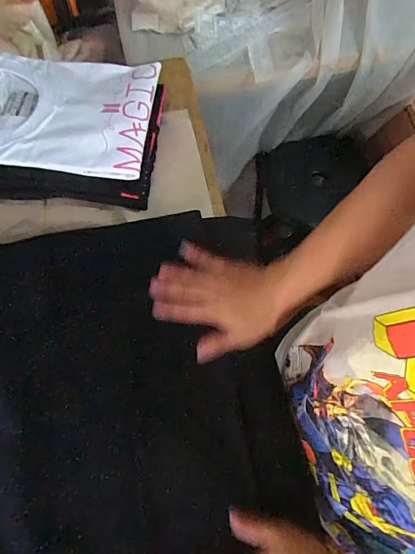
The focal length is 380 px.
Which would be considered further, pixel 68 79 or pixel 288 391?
pixel 68 79

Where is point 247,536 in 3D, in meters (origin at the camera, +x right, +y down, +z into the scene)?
(0.043, 0.280, 0.403)

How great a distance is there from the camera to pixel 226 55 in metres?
0.794

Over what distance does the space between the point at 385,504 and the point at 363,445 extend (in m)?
0.046

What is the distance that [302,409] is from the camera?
1.420ft

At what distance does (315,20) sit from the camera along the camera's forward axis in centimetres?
84.3

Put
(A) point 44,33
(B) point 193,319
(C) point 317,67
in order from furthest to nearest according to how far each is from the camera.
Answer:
1. (A) point 44,33
2. (C) point 317,67
3. (B) point 193,319

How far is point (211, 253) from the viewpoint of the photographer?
0.527 metres

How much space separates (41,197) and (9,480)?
38.3cm

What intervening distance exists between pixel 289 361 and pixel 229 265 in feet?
0.505

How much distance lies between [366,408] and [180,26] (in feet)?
2.677

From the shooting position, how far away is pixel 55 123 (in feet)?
1.764

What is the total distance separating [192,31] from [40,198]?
0.502m

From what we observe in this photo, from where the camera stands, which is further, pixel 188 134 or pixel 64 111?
pixel 188 134

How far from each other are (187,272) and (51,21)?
899 millimetres

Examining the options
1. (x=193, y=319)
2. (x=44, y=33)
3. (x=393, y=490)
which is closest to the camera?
(x=393, y=490)

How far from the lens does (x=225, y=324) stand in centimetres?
48.4

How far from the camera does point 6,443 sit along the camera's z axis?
446mm

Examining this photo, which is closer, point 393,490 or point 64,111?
point 393,490

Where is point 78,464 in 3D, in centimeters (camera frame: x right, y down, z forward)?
(-15.7, 22.5, 44.9)

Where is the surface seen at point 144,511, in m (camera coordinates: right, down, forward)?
(-0.072, 0.267, 0.425)

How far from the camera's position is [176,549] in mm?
405

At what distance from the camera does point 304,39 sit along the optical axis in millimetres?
803
